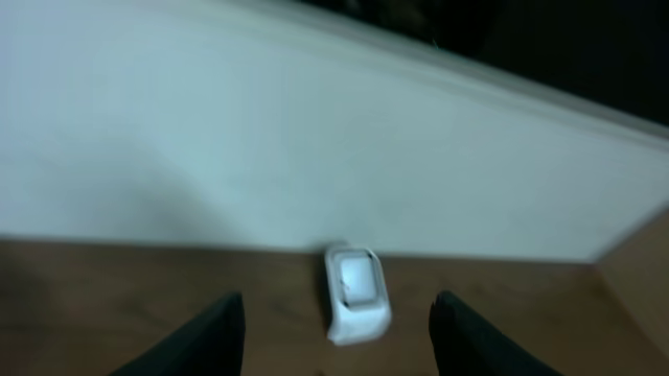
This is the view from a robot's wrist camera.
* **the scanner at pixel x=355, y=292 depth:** 20.0 in
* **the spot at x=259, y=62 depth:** 14.4 in
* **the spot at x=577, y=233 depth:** 31.0 in
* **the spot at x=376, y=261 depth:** 21.4 in
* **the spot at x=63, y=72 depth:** 13.2 in
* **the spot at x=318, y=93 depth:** 15.9 in
